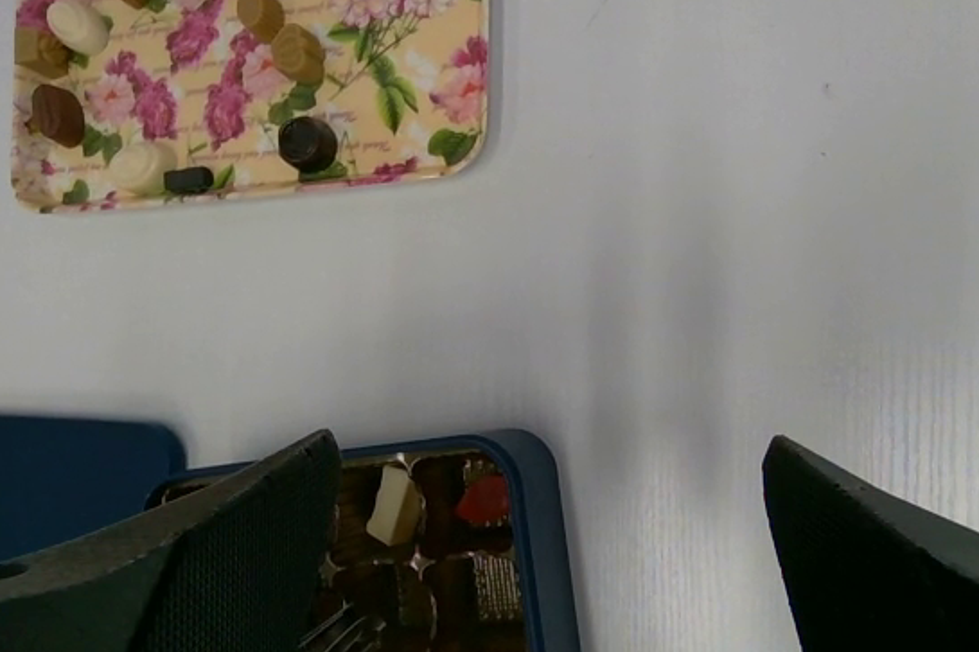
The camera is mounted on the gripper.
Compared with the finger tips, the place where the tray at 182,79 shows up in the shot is higher.
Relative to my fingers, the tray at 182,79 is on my left.
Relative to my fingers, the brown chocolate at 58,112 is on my left.
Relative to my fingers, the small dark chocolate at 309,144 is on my left.
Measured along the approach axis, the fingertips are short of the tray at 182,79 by 0.288 m.
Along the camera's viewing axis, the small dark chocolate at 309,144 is 0.348 m out.
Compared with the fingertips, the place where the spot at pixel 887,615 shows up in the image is lower.
